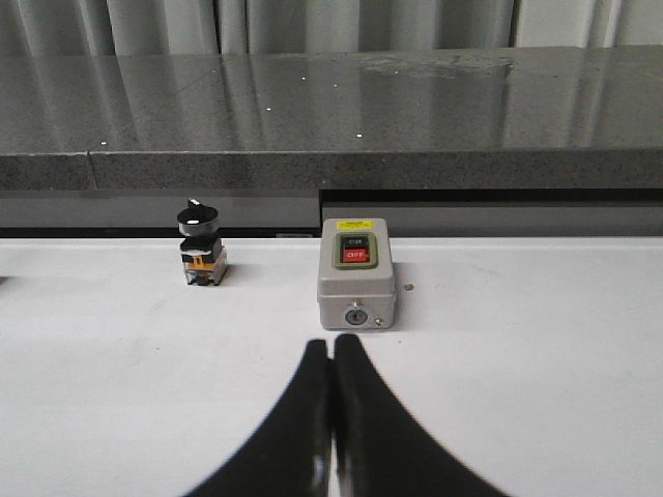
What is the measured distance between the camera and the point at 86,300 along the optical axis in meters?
0.444

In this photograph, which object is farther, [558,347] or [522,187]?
[522,187]

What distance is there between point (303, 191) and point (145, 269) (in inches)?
6.66

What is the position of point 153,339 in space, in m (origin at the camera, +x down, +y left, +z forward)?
(0.079, 0.135, 0.395)

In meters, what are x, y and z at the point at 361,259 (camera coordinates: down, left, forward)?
(0.017, -0.025, 0.389)

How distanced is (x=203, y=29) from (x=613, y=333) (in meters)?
0.909

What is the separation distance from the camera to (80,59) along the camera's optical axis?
995 millimetres

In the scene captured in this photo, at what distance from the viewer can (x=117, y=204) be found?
0.532m

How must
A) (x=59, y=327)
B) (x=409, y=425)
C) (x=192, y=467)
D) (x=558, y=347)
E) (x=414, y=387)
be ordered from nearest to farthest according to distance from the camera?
(x=409, y=425) → (x=192, y=467) → (x=414, y=387) → (x=558, y=347) → (x=59, y=327)

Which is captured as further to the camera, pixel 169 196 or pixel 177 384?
pixel 169 196

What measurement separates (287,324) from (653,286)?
31.1 cm

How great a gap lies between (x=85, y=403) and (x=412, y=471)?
33.3 centimetres

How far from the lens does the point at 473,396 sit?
0.333 metres

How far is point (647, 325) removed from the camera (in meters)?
0.390

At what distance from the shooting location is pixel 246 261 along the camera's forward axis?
494 mm

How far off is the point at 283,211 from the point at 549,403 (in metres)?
0.305

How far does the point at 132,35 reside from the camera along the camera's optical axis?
104.3cm

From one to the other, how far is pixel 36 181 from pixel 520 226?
19.08 inches

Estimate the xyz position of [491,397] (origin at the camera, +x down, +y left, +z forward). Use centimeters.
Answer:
(10.4, -10.5, 33.2)

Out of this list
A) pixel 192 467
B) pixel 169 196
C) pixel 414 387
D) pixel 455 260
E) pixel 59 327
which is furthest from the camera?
pixel 169 196

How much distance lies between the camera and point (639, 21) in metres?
0.971

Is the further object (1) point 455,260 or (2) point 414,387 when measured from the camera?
(1) point 455,260

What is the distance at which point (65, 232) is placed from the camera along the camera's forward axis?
0.552 metres
